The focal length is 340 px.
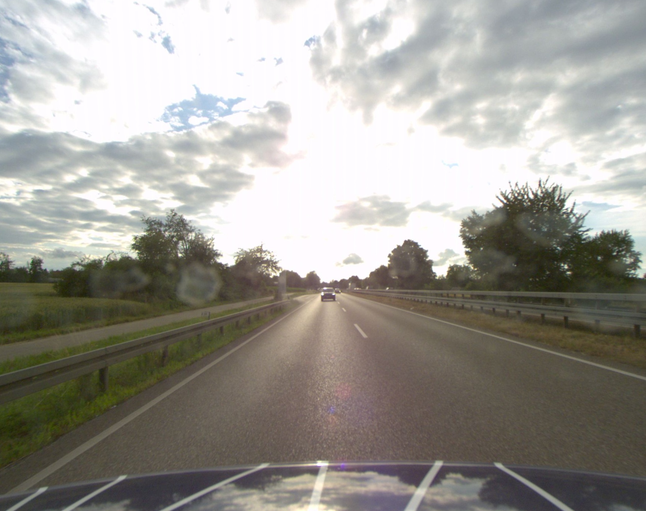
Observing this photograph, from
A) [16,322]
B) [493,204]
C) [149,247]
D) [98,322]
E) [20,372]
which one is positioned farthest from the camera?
[493,204]

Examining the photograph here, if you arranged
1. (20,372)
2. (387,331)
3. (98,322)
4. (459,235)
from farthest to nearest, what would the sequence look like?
(459,235) → (98,322) → (387,331) → (20,372)

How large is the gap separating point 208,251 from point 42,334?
26.0 meters

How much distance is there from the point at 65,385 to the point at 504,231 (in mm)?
36586

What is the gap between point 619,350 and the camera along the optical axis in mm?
7516

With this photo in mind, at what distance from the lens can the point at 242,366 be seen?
722 cm

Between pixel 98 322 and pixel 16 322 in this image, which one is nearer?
pixel 16 322

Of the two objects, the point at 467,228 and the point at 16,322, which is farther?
the point at 467,228

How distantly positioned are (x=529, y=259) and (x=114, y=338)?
32.7 meters

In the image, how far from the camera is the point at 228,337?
36.3 ft

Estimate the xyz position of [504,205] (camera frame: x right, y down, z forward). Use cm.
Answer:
(2019, -539, 3822)

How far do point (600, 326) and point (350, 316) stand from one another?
35.7 ft

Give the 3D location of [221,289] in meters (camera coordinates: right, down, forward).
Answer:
(-11.70, 4.06, 38.77)

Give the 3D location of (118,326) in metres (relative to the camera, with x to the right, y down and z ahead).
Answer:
(-10.55, 3.68, 17.18)

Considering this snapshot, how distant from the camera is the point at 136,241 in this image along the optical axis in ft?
93.3

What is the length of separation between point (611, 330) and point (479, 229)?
32.1m

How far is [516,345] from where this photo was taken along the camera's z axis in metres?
8.58

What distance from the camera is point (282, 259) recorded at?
64.9 meters

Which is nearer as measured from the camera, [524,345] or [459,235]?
[524,345]

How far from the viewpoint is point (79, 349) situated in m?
10.6

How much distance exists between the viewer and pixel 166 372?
22.3 ft

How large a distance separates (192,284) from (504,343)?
2898cm

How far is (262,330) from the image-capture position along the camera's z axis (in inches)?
534
